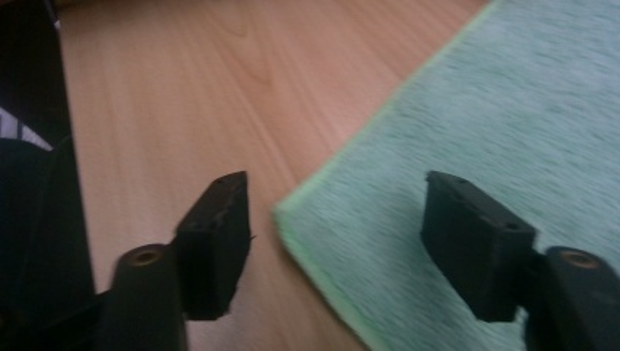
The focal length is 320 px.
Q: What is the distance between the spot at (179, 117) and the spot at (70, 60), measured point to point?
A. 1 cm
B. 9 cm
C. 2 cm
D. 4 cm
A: B.
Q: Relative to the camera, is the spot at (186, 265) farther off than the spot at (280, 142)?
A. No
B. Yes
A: A.
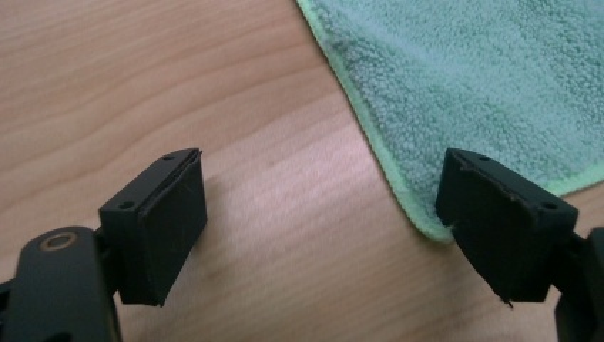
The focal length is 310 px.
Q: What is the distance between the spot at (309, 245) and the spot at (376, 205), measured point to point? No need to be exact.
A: 3 cm.
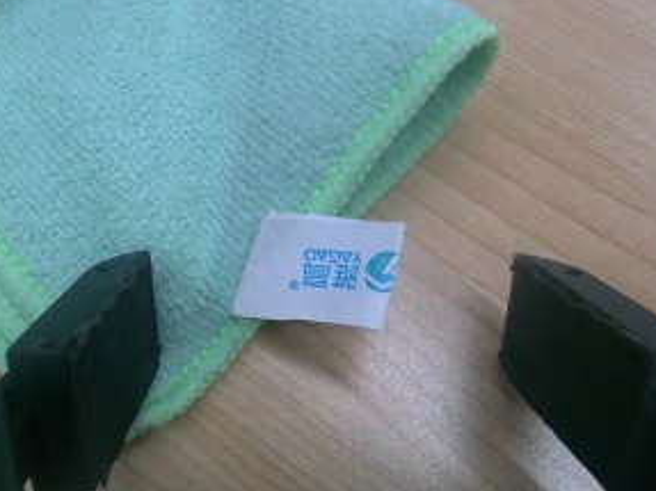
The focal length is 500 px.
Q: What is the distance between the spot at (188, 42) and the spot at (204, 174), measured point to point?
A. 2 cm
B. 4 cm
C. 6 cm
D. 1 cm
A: B.
